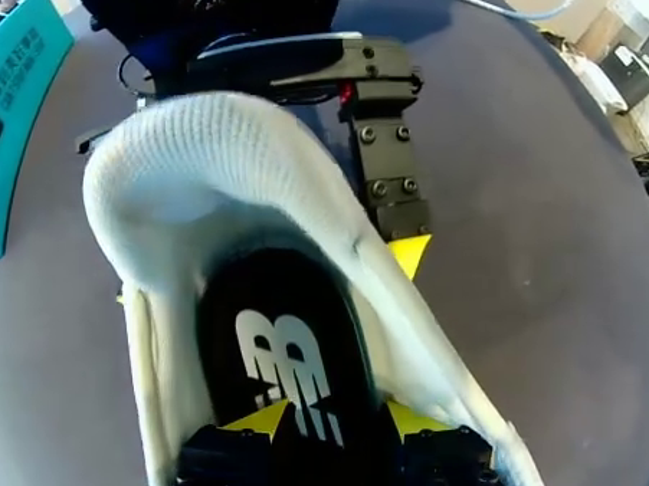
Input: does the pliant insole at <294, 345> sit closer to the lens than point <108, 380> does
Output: yes
